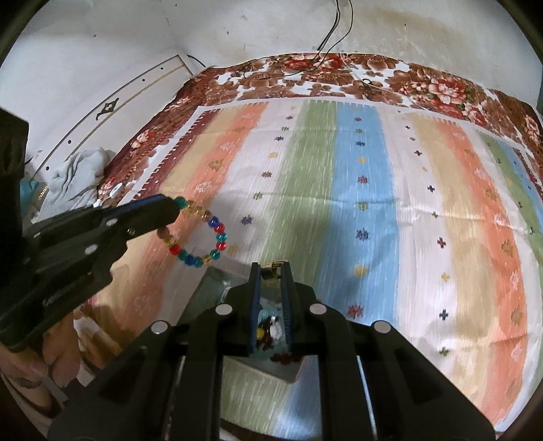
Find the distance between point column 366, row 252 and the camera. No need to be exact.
~28cm

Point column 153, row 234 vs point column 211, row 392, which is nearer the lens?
point column 211, row 392

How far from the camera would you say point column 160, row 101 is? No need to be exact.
~85cm

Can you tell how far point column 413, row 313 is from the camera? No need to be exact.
~21cm

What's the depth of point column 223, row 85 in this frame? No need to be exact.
~79cm

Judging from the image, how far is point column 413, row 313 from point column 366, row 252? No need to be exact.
~12cm

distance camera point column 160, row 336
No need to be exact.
~6cm

